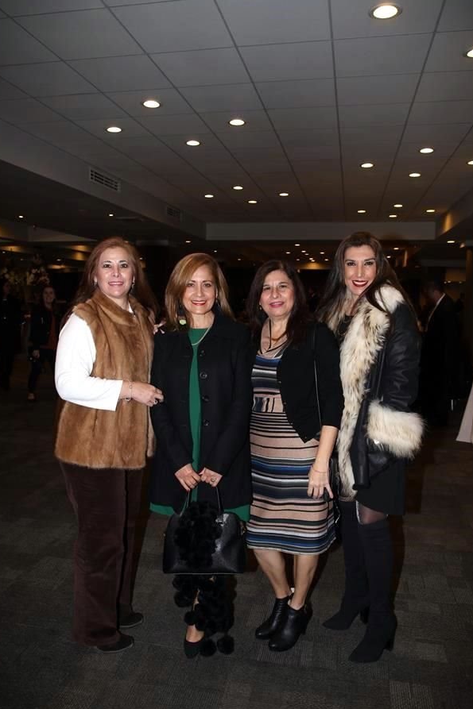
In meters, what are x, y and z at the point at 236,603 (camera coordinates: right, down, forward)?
(0.00, 1.30, 2.84)

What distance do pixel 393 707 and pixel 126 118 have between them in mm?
5653

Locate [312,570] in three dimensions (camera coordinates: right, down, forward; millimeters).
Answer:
(329, 943, 2371)

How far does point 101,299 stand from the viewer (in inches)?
89.5

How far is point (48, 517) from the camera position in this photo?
12.9ft

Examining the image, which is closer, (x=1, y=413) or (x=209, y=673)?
(x=209, y=673)

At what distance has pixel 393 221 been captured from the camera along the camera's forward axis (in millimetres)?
13349

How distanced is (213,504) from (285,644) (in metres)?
0.80

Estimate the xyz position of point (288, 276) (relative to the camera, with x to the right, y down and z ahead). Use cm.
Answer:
(22, -32, 227)

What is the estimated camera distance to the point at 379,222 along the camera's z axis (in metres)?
13.6

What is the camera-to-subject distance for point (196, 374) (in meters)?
2.18

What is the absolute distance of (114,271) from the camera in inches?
89.6

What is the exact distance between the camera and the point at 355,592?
2566 mm

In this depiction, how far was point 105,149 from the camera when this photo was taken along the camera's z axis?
7.11 metres

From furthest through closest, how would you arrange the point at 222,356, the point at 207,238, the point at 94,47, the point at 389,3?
the point at 207,238
the point at 94,47
the point at 389,3
the point at 222,356

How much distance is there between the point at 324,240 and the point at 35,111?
31.8 ft

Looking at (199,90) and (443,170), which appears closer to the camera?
(199,90)

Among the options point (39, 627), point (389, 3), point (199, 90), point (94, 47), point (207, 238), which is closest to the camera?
point (39, 627)

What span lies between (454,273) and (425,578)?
24982mm

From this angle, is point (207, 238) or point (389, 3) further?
point (207, 238)

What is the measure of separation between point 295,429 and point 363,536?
0.54 metres

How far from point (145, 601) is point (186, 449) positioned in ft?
3.81

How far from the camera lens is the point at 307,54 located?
4.21 m
